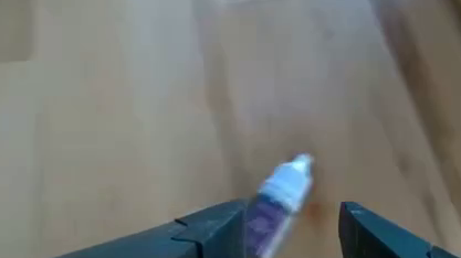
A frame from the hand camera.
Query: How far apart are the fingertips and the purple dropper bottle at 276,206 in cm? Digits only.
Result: 3.5
